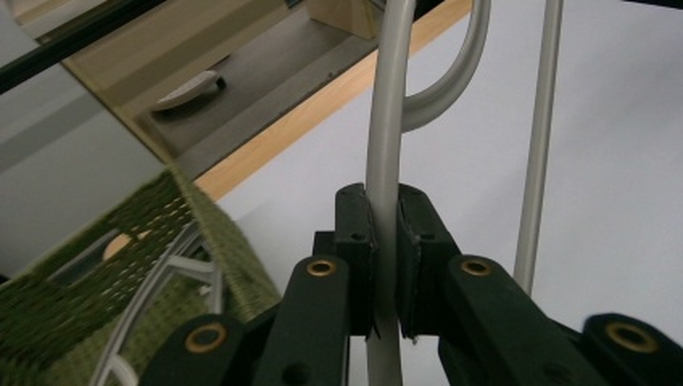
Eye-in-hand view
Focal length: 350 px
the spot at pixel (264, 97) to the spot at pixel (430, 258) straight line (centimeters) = 174.2
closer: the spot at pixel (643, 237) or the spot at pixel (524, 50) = spot at pixel (643, 237)
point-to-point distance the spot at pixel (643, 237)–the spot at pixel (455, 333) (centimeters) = 33.0
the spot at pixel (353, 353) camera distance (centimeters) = 30.7
